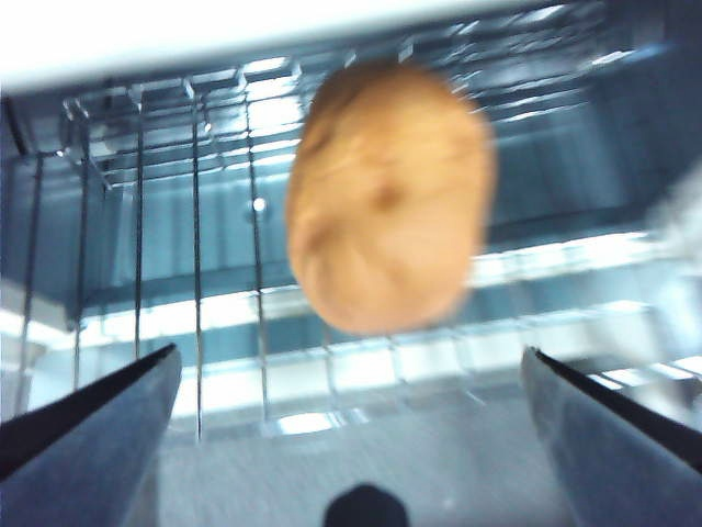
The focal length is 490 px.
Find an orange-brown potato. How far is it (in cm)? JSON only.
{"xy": [393, 175], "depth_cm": 13.1}
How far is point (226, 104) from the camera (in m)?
0.247
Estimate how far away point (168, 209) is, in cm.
25.3
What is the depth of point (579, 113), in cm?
24.9
